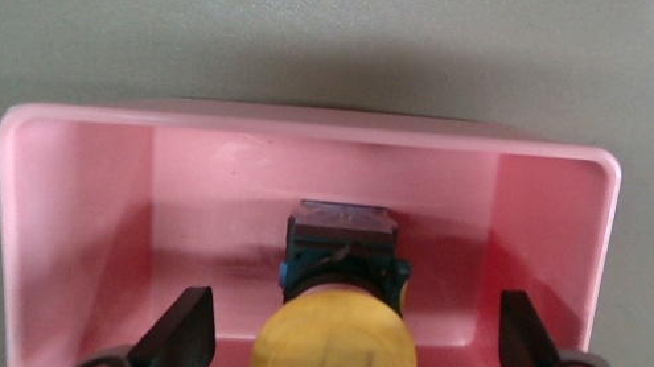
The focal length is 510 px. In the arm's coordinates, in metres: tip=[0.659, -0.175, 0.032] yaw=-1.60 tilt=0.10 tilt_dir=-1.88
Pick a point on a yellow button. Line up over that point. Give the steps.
Yellow button: at (336, 362)
Spot straight below the gripper: (362, 305)
Error right in the picture ~ -0.007 m
Error up in the picture ~ 0.011 m, ignoring height (the point only appears below the landing spot because of the viewpoint)
Picture right, in the arm's axes = (cos(yaw), sin(yaw)) = (cos(-1.60), sin(-1.60)) = (-0.029, -1.000)
Picture up, in the arm's axes = (-sin(yaw), cos(yaw)) = (1.000, -0.029)
Move = error right * picture right + error up * picture up = -0.007 * (-0.029, -1.000) + 0.011 * (1.000, -0.029) = (0.011, 0.007) m
Goal = tip + move = (0.659, -0.175) + (0.011, 0.007) = (0.670, -0.168) m
Distance to move = sqrt(0.011**2 + 0.007**2) = 0.013 m
Lined up before the move (within 0.02 m)? 0.013 < 0.02, so yes
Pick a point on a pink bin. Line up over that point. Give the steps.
Pink bin: at (77, 198)
Spot straight below the gripper: (362, 305)
Error right in the picture ~ -0.075 m
Error up in the picture ~ 0.043 m
Picture right, in the arm's axes = (cos(yaw), sin(yaw)) = (cos(-1.60), sin(-1.60)) = (-0.029, -1.000)
Picture up, in the arm's axes = (-sin(yaw), cos(yaw)) = (1.000, -0.029)
Move = error right * picture right + error up * picture up = -0.075 * (-0.029, -1.000) + 0.043 * (1.000, -0.029) = (0.045, 0.074) m
Goal = tip + move = (0.659, -0.175) + (0.045, 0.074) = (0.704, -0.101) m
Distance to move = sqrt(0.045**2 + 0.074**2) = 0.087 m
Lined up before the move (within 0.02 m)? 0.087 >= 0.02, so no
